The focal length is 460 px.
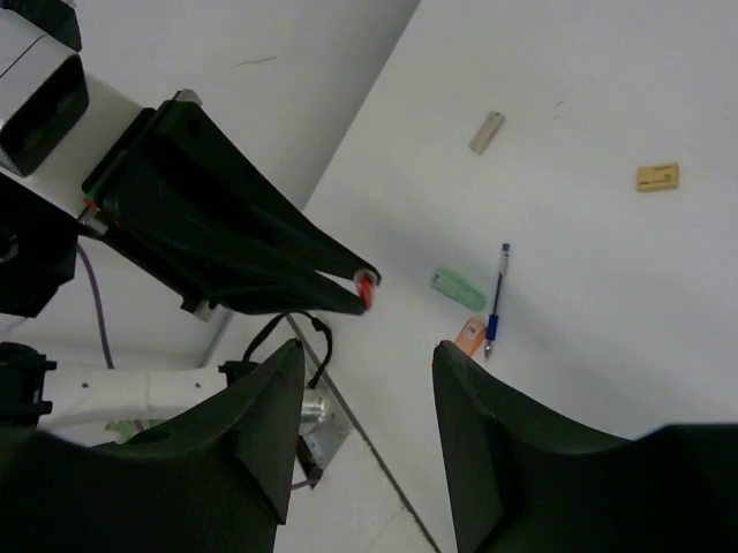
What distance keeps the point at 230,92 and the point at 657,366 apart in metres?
0.72

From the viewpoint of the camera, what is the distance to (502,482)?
0.07m

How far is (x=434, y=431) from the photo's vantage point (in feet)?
1.79

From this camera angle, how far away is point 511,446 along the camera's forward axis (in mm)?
67

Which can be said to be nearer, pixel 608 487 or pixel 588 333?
pixel 608 487

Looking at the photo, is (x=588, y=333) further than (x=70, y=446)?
Yes

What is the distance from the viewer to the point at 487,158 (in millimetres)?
575

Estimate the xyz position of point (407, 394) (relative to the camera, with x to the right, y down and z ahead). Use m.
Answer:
(0.039, 0.144, 0.583)

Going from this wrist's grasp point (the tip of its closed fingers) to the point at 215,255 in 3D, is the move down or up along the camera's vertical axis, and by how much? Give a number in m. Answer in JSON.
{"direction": "up", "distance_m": 0.033}

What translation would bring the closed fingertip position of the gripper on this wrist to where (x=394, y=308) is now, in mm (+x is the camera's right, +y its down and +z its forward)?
(27, 15, 482)

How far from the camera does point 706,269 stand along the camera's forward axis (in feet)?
1.27

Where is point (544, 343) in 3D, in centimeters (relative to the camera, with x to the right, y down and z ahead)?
(17.5, 6.5, 47.3)

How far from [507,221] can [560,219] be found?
64mm

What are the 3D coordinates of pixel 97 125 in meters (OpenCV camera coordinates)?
(-0.119, -0.067, 0.190)

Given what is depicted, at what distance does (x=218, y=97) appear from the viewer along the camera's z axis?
74.3 cm

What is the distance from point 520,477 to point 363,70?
2.931 feet

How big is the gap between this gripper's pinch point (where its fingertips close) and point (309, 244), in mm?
90

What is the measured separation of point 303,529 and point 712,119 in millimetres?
703

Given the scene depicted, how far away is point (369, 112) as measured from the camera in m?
0.76

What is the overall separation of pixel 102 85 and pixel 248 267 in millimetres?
97

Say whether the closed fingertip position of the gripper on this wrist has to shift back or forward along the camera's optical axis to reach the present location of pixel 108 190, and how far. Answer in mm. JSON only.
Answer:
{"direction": "forward", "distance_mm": 34}

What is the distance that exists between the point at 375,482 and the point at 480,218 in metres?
0.36

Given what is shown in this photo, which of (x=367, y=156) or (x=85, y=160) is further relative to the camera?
(x=367, y=156)

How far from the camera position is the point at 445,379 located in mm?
121

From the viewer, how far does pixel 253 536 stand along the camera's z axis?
81 mm

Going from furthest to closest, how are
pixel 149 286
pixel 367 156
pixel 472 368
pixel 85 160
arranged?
pixel 149 286 > pixel 367 156 > pixel 85 160 > pixel 472 368

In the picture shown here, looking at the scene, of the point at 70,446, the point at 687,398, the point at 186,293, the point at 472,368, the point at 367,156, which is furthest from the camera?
the point at 367,156
